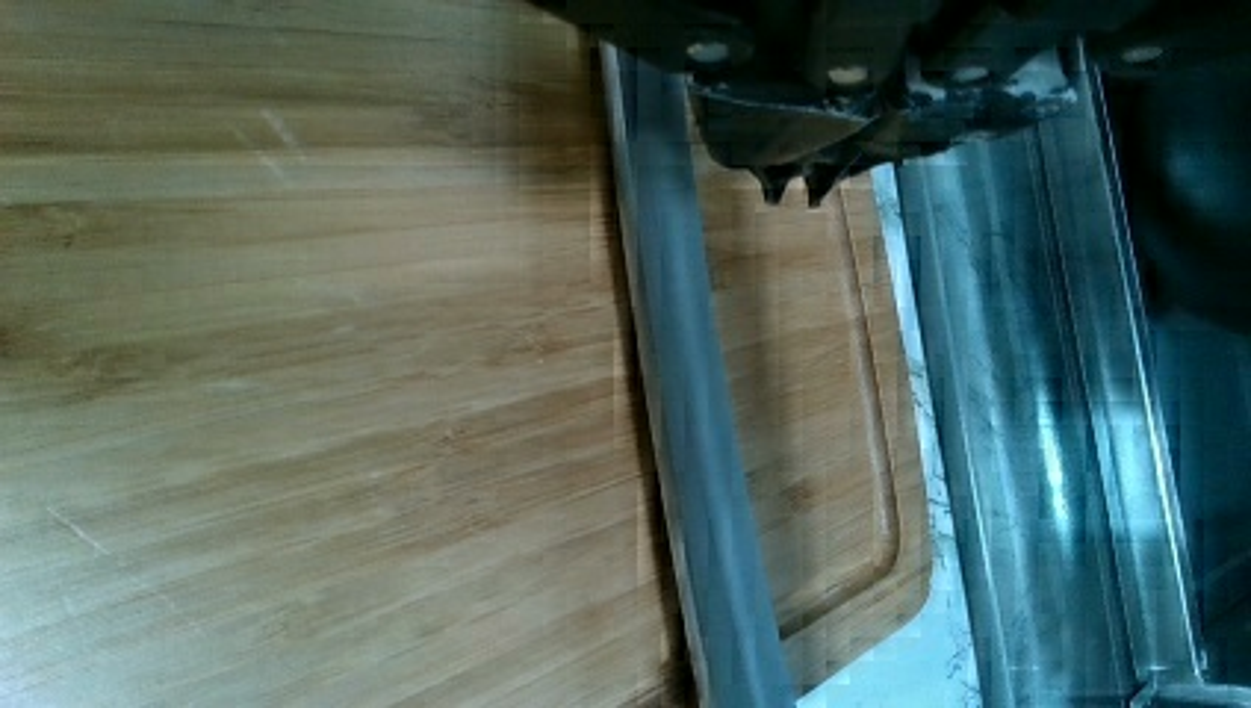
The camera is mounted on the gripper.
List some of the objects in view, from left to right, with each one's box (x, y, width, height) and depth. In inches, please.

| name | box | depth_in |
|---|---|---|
| wooden cutting board | [0, 0, 929, 705] | 6.0 |
| grey metal strip | [602, 44, 195, 664] | 7.1 |
| stainless steel sink | [879, 77, 372, 628] | 12.3 |
| grey metal strip | [1036, 86, 168, 595] | 12.4 |

